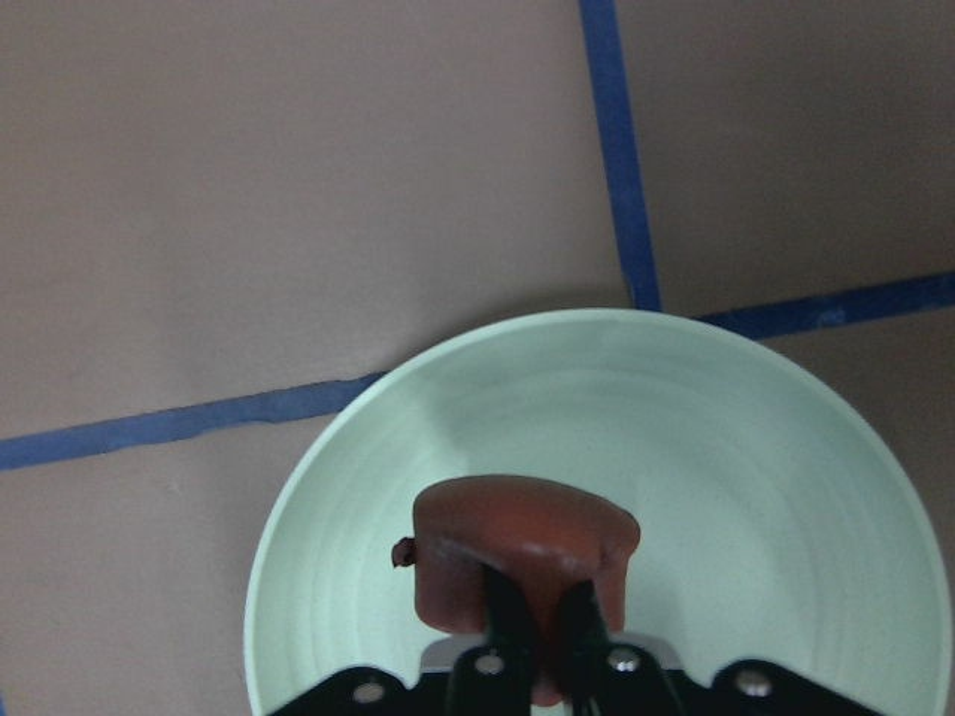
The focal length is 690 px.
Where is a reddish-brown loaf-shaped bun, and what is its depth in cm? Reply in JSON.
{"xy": [545, 533], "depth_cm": 14.7}
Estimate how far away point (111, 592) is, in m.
0.236
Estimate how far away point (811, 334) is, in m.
0.218
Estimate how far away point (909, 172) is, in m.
0.211
